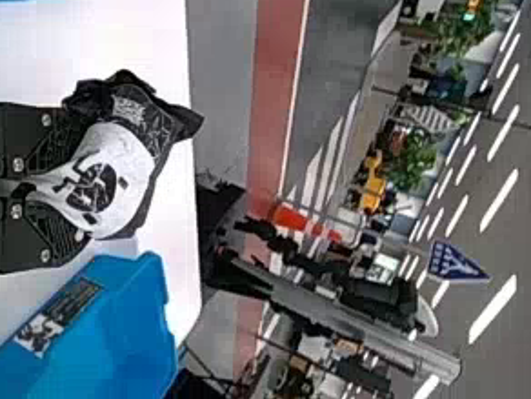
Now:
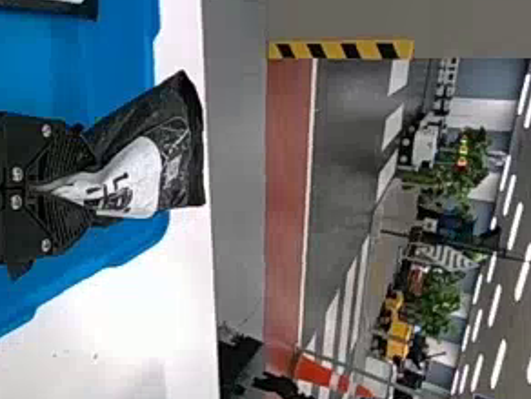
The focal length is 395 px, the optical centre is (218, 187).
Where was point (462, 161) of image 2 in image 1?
[470, 14]
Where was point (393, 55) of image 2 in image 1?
out of view
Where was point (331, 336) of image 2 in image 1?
[310, 189]
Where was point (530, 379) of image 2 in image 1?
[481, 230]
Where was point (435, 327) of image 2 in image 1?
[407, 183]
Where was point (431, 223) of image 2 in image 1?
[423, 83]
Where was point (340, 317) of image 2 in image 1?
[320, 173]
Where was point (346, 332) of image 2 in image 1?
[324, 187]
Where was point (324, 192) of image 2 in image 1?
[319, 40]
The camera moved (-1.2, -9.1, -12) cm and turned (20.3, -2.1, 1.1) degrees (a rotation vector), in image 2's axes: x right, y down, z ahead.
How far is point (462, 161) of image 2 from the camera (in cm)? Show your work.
Same point in image 1: (470, 14)
Lens distortion: small
Corrected for the turn = (470, 14) rotated by (-20.3, 2.1, -1.1) degrees = (466, 157)
Parallax in x = 466 - 462 = 4 px, too small to triangulate
Depth: about 858.9 cm
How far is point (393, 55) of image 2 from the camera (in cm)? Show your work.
Same point in image 1: out of view, so can't triangulate
Depth: about 200.6 cm
